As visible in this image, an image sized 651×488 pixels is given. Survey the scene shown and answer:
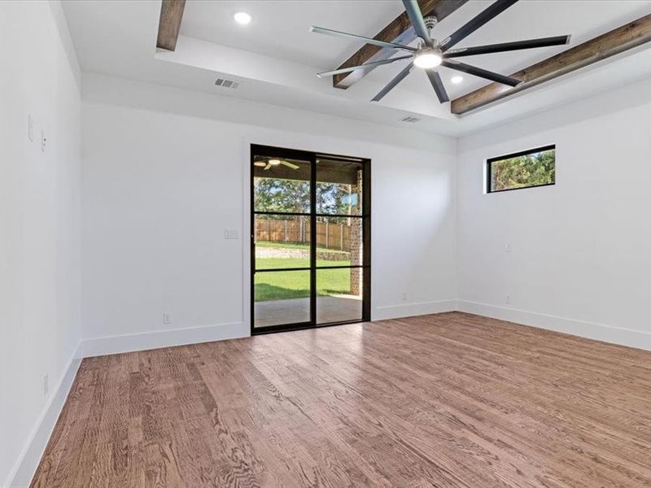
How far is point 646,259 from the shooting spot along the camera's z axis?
4.22 m

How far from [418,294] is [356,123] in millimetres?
2999

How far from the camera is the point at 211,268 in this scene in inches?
183

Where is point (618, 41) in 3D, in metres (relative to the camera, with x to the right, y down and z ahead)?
(2.89, -2.00, 3.58)

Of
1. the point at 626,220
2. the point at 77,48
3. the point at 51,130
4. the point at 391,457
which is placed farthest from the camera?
the point at 626,220

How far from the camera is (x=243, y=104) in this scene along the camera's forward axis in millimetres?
4840

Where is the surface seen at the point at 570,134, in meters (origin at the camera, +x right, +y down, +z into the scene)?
(3.34, -1.50, 4.97)

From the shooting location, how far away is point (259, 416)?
8.54ft

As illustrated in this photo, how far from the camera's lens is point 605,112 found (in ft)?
15.1

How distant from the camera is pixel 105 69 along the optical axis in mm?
4001

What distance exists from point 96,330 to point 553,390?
14.7ft

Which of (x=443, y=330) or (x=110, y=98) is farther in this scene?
(x=443, y=330)

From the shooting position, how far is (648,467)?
196 centimetres

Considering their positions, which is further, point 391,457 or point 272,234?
point 272,234

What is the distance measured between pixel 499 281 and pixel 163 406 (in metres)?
5.14

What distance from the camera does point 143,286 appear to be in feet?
14.0

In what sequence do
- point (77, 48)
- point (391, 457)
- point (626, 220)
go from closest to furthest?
1. point (391, 457)
2. point (77, 48)
3. point (626, 220)

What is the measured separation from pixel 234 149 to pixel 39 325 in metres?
3.10

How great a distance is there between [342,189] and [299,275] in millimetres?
1520

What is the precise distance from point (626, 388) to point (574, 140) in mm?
3337

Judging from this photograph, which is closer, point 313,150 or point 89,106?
point 89,106

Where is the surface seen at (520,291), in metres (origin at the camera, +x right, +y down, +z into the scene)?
(2.99, 0.73, 5.59)

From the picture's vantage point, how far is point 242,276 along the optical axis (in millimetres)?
4821
